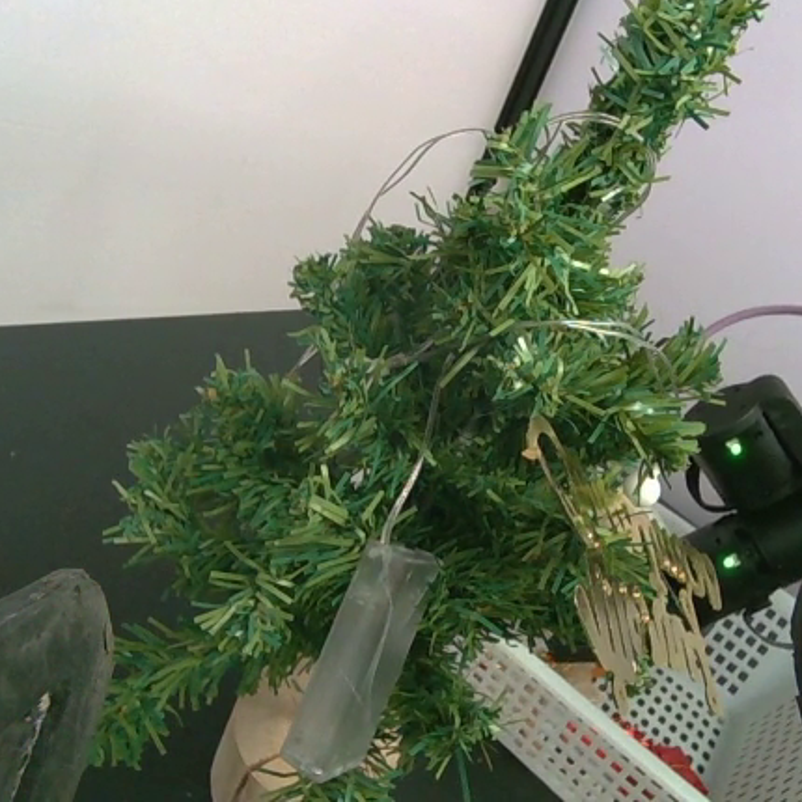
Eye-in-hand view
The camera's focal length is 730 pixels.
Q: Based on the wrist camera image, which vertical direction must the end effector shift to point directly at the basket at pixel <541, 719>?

down

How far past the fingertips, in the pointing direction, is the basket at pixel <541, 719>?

22.9 centimetres

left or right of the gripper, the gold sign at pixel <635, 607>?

right

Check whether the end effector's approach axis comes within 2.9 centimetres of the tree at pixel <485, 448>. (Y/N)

N

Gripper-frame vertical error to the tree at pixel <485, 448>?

6.7 centimetres down

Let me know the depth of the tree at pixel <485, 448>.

25.5 centimetres

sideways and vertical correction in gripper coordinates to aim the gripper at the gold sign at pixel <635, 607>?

5.3 centimetres to the right, 9.0 centimetres down

